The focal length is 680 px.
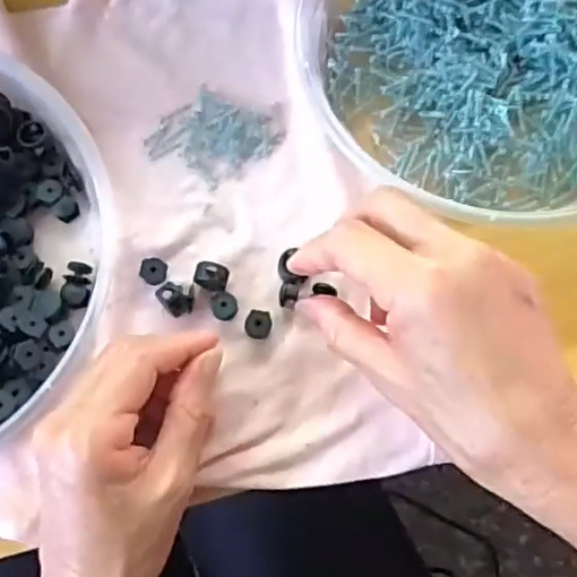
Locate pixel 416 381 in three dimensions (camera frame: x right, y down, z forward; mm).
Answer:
(48, 35, 261)

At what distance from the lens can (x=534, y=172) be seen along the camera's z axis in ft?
1.23

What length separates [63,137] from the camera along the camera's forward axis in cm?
35.3

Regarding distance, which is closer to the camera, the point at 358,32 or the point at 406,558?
the point at 358,32

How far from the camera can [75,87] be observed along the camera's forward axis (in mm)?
377

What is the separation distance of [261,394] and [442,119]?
175mm

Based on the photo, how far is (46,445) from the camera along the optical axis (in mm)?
266

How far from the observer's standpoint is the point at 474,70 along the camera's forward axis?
0.38m

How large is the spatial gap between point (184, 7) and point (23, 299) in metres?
0.20

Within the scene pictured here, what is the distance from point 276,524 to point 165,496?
6.79 inches

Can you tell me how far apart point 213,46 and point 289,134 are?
0.07 meters

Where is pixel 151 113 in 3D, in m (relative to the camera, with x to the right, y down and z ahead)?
(-0.077, -0.097, 0.378)

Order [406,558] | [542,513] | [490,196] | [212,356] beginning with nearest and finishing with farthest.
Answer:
[542,513], [212,356], [490,196], [406,558]

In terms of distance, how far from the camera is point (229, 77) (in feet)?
1.28

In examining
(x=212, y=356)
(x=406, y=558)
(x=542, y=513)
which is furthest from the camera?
(x=406, y=558)

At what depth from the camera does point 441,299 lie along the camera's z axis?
25.4cm

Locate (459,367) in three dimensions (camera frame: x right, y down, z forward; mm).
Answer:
(61, 28, 252)

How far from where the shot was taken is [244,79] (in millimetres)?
389

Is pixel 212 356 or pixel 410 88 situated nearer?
pixel 212 356

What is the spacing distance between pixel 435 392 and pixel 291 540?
0.21m

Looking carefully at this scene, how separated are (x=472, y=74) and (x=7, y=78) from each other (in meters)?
0.25

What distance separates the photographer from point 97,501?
261 millimetres

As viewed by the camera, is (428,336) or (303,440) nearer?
(428,336)
